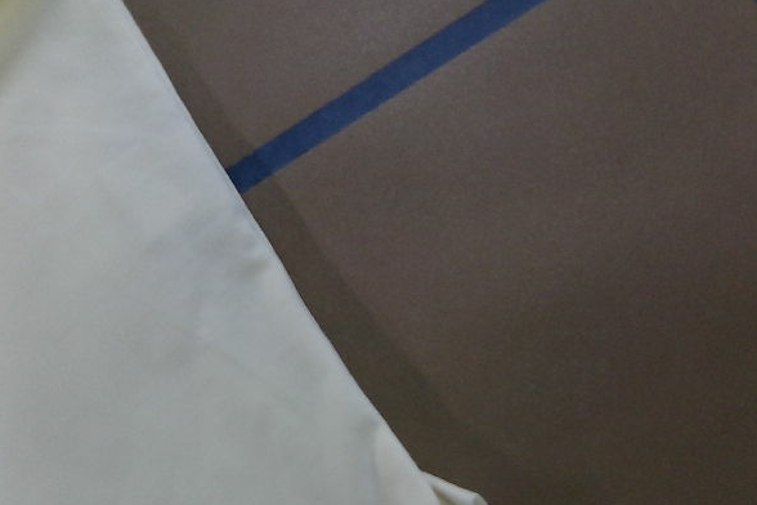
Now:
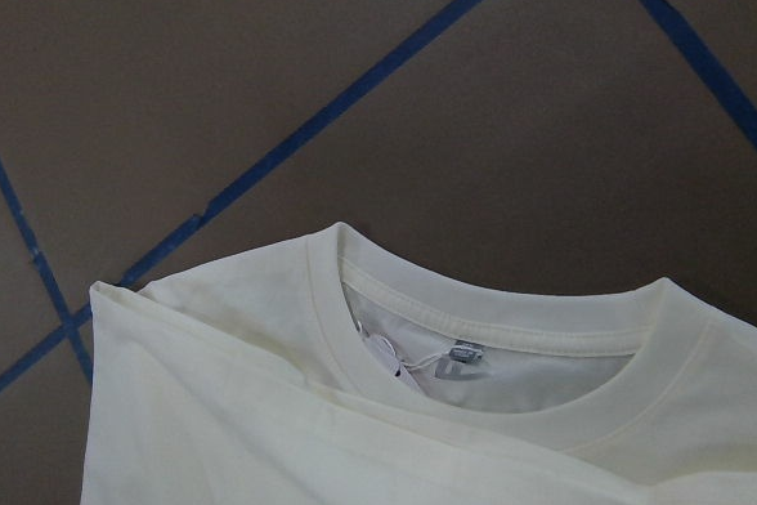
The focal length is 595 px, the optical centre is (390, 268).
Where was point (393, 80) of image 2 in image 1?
[358, 133]
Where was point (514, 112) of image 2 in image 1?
[572, 211]
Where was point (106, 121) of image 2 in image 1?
out of view
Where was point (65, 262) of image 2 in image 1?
out of view
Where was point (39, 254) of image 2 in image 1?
out of view
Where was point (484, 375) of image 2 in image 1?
out of view
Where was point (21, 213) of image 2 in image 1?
out of view
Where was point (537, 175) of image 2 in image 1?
[612, 326]
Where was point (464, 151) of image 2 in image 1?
[480, 269]
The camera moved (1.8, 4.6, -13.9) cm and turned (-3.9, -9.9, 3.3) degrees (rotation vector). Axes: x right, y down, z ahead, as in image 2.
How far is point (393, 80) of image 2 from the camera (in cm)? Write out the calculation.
Match in image 1: (358, 133)
Lens distortion: small
Without the rotation = (358, 133) rotated by (3.9, 9.9, -3.3) degrees = (452, 88)
Disparity in x = 452 - 393 = 59 px
Pixels from centre = 452 - 390 = 62 px
Depth = (focal length * move right - pixels from centre * move ahead) / disparity = (595 * 1.8 - 62 * (-13.9)) / 59 = (1071 - (-861.8)) / 59 = 1932.8 / 59 = 32.8 cm
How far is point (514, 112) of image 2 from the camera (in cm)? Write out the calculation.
Match in image 1: (572, 211)
Lens distortion: small
Without the rotation = (572, 211) rotated by (3.9, 9.9, -3.3) degrees = (689, 150)
Disparity in x = 689 - 514 = 175 px
Pixels from centre = 689 - 390 = 299 px
Depth = (focal length * move right - pixels from centre * move ahead) / disparity = (595 * 1.8 - 299 * (-13.9)) / 175 = (1071 - (-4156.1)) / 175 = 5227.1 / 175 = 29.9 cm
